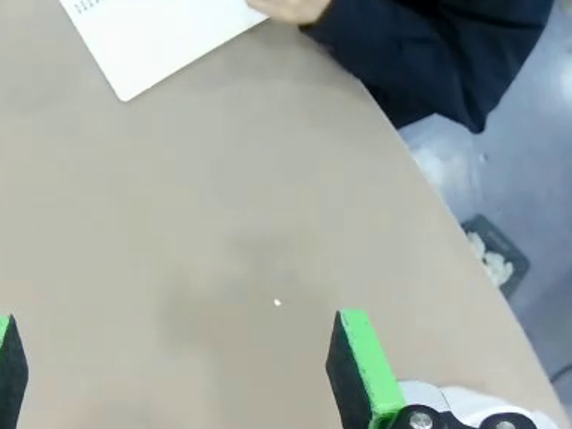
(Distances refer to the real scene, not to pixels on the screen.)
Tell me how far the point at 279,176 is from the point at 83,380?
305 mm

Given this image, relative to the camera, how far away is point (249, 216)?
57.8 cm

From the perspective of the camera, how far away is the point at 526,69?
1.625 meters

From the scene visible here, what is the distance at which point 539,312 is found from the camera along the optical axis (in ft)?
4.996

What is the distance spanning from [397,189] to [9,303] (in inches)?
17.51

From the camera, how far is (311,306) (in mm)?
570

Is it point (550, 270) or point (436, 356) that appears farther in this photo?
point (550, 270)

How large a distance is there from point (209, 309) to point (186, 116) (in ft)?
0.694

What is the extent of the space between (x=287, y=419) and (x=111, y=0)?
0.520 meters

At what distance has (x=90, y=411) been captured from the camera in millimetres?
532

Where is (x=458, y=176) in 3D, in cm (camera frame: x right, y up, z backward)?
(50.9, 10.9, -155.6)

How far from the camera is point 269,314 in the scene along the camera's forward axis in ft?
1.853

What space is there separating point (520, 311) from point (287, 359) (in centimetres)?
119.4

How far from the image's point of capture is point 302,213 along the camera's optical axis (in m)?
0.583

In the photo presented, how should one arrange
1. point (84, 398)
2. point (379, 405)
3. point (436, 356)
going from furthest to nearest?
point (436, 356), point (84, 398), point (379, 405)

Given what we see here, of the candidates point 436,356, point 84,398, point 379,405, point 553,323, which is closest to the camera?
point 379,405

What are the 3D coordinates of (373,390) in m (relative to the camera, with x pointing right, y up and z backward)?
(0.019, -0.036, -0.109)

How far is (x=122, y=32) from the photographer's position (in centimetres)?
59.5

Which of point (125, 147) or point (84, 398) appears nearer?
point (84, 398)

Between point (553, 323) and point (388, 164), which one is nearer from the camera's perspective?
point (388, 164)

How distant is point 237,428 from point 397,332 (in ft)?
0.644

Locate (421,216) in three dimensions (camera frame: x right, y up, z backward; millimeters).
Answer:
(150, -3, -595)

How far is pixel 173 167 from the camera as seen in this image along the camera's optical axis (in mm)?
579
